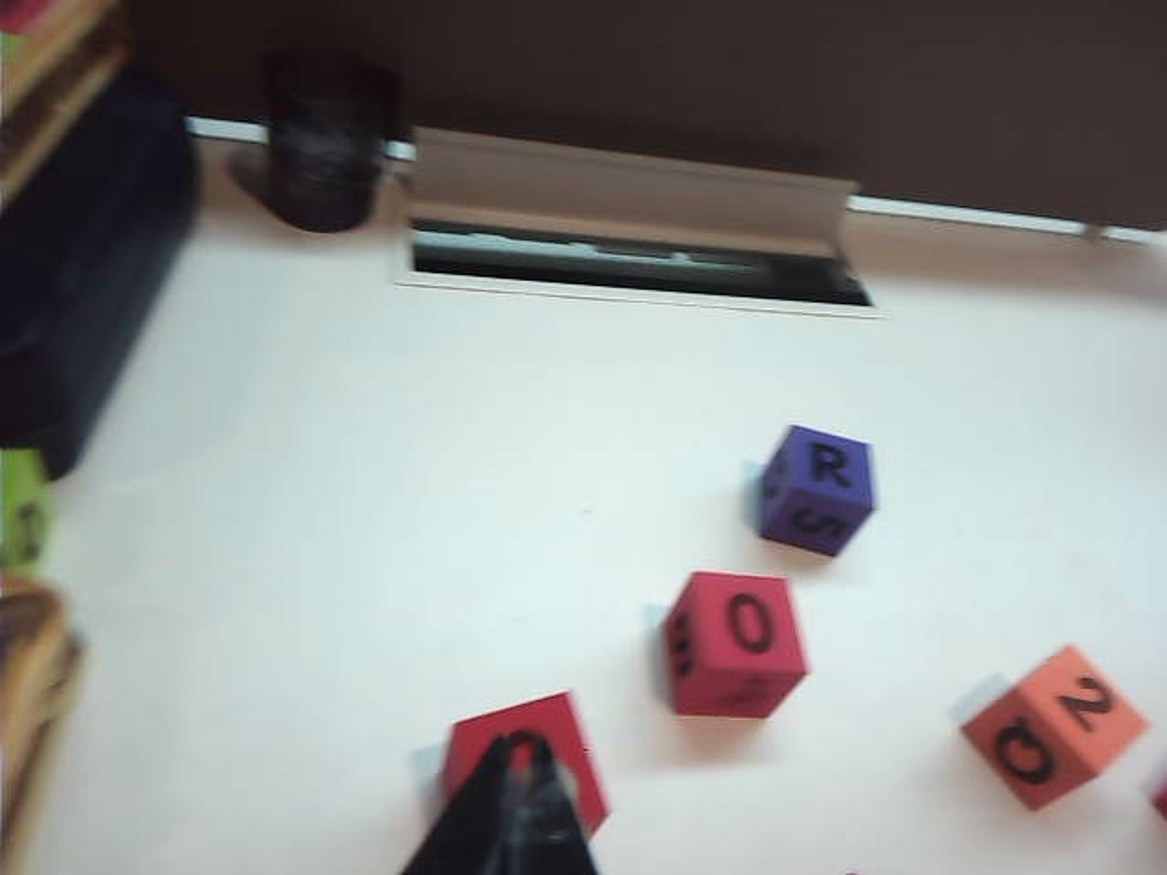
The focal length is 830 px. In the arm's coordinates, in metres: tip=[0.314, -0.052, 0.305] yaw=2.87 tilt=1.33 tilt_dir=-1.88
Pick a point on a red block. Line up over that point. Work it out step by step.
Red block: at (735, 657)
Where the gripper would land: below the image
Error right in the image ≈ 0.111 m
Error up in the image ≈ 0.164 m
Image right, in the arm's axes = (cos(yaw), sin(yaw)) = (cos(2.87), sin(2.87)) = (-0.963, 0.268)
Image up, in the arm's axes = (-sin(yaw), cos(yaw)) = (-0.268, -0.963)
Move = error right × image right + error up × image up = 0.111 × (-0.963, 0.268) + 0.164 × (-0.268, -0.963) = (-0.151, -0.128) m
Target = tip + move = (0.314, -0.052) + (-0.151, -0.128) = (0.163, -0.180) m
Length of the move = √((-0.151)² + (-0.128)²) = 0.198 m
Lined up before the move (within 0.02 m)? 0.198 ≥ 0.02, so no
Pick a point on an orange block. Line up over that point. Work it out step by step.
Orange block: at (1063, 724)
Where the gripper would land: below the image
Error right in the image ≈ 0.272 m
Error up in the image ≈ 0.155 m
Image right, in the arm's axes = (cos(yaw), sin(yaw)) = (cos(2.87), sin(2.87)) = (-0.963, 0.268)
Image up, in the arm's axes = (-sin(yaw), cos(yaw)) = (-0.268, -0.963)
Move = error right × image right + error up × image up = 0.272 × (-0.963, 0.268) + 0.155 × (-0.268, -0.963) = (-0.303, -0.076) m
Target = tip + move = (0.314, -0.052) + (-0.303, -0.076) = (0.011, -0.128) m
Length of the move = √((-0.303)² + (-0.076)²) = 0.312 m
Lined up before the move (within 0.02 m)? 0.312 ≥ 0.02, so no
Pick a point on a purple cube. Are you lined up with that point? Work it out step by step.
Purple cube: at (815, 500)
Where the gripper would land: below the image
Error right in the image ≈ 0.169 m
Error up in the image ≈ 0.272 m
Image right, in the arm's axes = (cos(yaw), sin(yaw)) = (cos(2.87), sin(2.87)) = (-0.963, 0.268)
Image up, in the arm's axes = (-sin(yaw), cos(yaw)) = (-0.268, -0.963)
Move = error right × image right + error up × image up = 0.169 × (-0.963, 0.268) + 0.272 × (-0.268, -0.963) = (-0.236, -0.217) m
Target = tip + move = (0.314, -0.052) + (-0.236, -0.217) = (0.078, -0.269) m
Length of the move = √((-0.236)² + (-0.217)²) = 0.321 m
Lined up (within 0.02 m)? 0.321 ≥ 0.02, so no
